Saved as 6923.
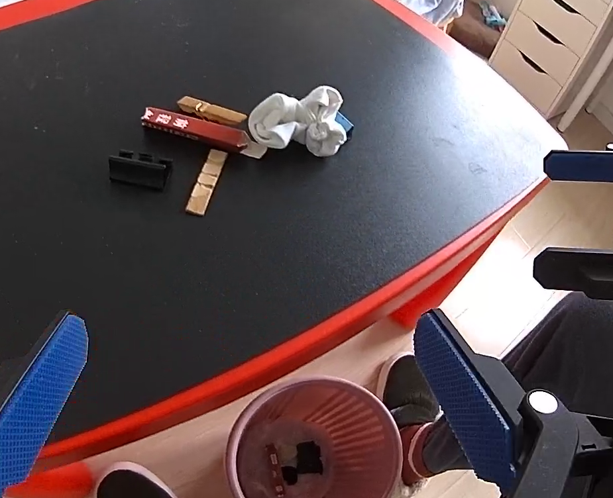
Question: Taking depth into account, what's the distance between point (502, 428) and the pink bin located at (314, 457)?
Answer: Best guess: 59.9 centimeters.

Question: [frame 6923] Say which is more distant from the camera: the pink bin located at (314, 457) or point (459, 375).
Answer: The pink bin located at (314, 457), it's more distant.

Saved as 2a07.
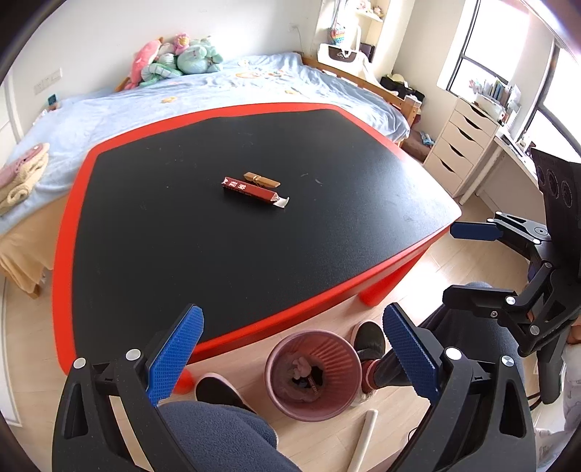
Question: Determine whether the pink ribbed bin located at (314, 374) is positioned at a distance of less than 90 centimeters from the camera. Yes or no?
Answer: Yes

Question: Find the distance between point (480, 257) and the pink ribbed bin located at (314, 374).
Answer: They're about 121.7 centimeters apart.

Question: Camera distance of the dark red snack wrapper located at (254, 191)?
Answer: Depth: 28.4 centimeters.

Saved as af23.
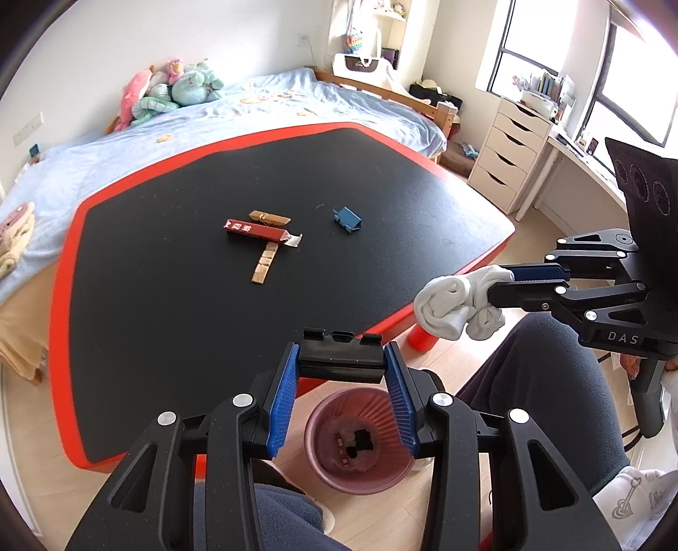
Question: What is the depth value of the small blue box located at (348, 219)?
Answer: I'd say 31.6 centimeters.

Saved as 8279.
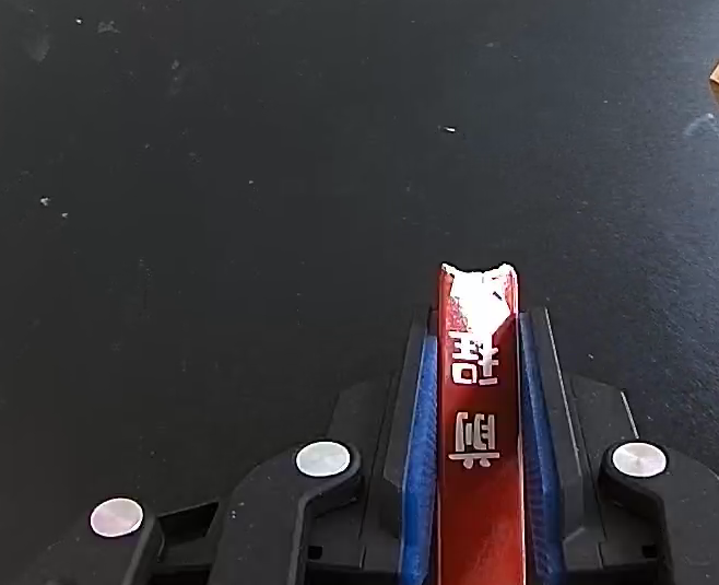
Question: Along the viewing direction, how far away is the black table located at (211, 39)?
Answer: It's roughly 21.3 centimeters from the lens.

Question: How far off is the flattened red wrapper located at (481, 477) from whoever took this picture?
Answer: Roughly 11.1 centimeters from the viewpoint.

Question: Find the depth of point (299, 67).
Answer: Depth: 20.8 centimeters.

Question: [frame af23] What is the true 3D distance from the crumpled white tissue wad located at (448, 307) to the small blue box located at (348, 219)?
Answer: Roughly 20.5 centimeters.

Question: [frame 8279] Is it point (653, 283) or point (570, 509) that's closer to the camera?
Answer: Closer: point (570, 509)

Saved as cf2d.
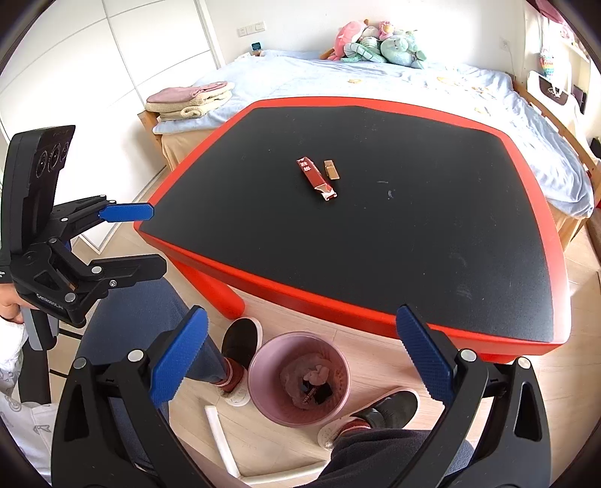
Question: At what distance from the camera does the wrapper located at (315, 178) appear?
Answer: Estimated at 30.2 centimeters.

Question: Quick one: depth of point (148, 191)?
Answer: It's 131.9 centimeters away.

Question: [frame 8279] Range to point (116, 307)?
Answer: 18.1 centimeters, roughly.

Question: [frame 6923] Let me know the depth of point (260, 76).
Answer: Looks like 34.4 centimeters.

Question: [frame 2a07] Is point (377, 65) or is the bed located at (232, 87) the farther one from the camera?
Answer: I think point (377, 65).

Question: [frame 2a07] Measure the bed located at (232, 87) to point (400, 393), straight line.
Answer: About 135.8 centimeters, straight-line.

